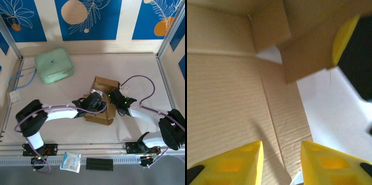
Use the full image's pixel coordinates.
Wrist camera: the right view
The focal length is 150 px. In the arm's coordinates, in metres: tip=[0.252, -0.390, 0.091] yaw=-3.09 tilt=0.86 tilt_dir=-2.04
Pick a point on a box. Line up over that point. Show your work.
Box: pixel (214, 96)
Spot straight below the gripper: (247, 143)
Gap right in the picture ≈ -0.035 m
Gap up in the picture ≈ 0.044 m
Picture right, in the arm's axes = (cos(yaw), sin(yaw)) = (cos(-3.09), sin(-3.09)) = (-0.999, -0.052)
Picture up, in the arm's axes = (-sin(yaw), cos(yaw)) = (0.052, -0.999)
Move = gap right × picture right + gap up × picture up = -0.035 × (-0.999, -0.052) + 0.044 × (0.052, -0.999) = (0.037, -0.042) m
New position = tip + move = (0.252, -0.390) + (0.037, -0.042) = (0.289, -0.432) m
Length of the move = √(0.037² + (-0.042)²) = 0.056 m
Already lined up (within 0.02 m)? 0.056 ≥ 0.02, so no
